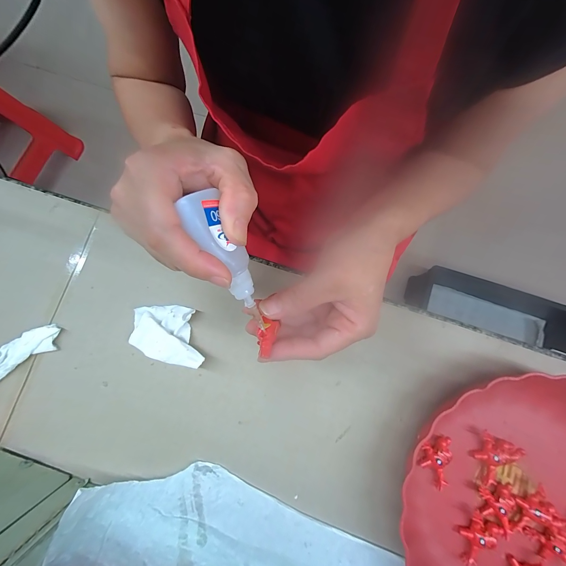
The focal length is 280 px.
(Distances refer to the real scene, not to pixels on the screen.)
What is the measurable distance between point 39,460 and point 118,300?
0.17 m

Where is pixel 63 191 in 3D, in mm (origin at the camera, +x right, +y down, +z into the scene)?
(-840, -351, 1068)

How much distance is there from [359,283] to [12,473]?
360 millimetres

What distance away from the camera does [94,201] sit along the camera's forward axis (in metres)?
1.18

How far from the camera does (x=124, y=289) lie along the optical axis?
30.9cm

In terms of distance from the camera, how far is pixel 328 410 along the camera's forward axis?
11.54 inches

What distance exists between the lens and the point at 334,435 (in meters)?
0.29

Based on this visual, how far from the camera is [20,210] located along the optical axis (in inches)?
12.83

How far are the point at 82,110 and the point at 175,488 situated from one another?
1.35m

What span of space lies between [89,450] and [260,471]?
175 mm

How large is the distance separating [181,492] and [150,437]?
6.1cm

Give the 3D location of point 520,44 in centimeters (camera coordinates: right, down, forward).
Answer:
(13.3, -13.4, 15.6)

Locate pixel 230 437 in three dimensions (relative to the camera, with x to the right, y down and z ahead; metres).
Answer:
(-0.054, 0.159, 0.288)

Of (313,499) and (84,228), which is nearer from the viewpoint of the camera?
(313,499)

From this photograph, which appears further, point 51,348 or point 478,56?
point 51,348

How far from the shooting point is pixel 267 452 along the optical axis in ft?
0.94

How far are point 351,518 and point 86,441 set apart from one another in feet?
0.91

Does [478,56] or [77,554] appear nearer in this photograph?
[478,56]

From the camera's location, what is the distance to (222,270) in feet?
0.50

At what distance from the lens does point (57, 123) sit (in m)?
0.98

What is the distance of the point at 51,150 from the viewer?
100.4cm
